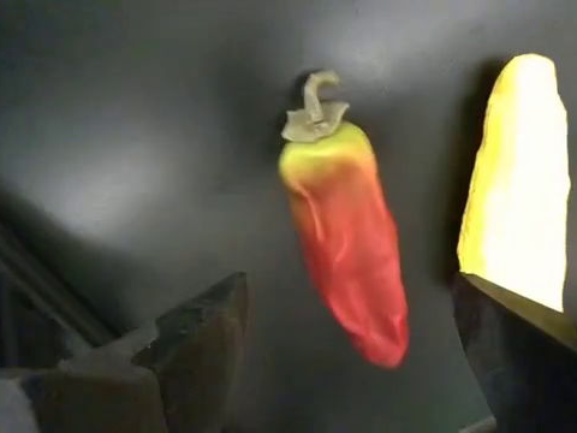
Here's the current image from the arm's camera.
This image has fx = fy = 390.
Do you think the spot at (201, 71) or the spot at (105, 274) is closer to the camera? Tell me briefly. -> The spot at (201, 71), by the look of it.
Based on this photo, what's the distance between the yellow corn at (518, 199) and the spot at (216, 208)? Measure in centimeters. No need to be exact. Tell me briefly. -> The distance is about 13 cm.
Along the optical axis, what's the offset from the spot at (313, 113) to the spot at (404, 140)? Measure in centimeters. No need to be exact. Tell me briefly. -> 3 cm more distance.
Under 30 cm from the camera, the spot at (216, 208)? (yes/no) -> Yes.
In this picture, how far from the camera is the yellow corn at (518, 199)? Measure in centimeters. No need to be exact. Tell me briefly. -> It's about 15 cm away.
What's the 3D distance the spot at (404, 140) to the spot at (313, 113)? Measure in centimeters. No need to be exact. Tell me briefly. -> Looks like 5 cm.
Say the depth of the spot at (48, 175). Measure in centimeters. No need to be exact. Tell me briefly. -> It's roughly 17 cm from the lens.
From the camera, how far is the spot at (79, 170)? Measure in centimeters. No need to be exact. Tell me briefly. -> Maybe 17 cm.
